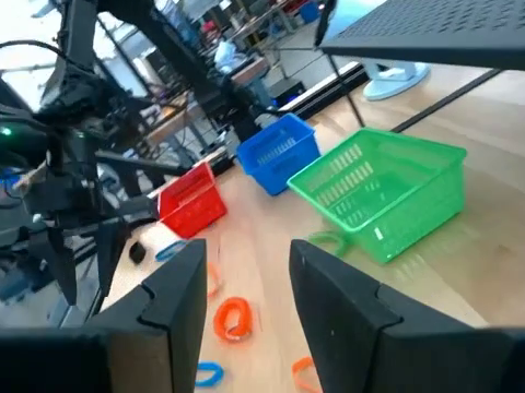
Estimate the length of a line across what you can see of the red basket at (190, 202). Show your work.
Real size ≈ 10.1 cm
Edge pixels: (163, 222), (215, 186)
Size in the image = √((215 - 163)² + (222 - 186)²) = 63 px
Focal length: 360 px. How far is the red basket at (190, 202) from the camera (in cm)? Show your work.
Depth = focal length × real size / size in the image = 360 × 10.1 / 63 = 57.7 cm
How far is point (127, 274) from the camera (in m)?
0.62
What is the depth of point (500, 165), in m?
0.32
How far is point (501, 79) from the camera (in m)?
0.43
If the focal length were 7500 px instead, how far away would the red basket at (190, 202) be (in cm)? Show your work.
Depth = focal length × real size / size in the image = 7500 × 10.1 / 63 = 1202.4 cm
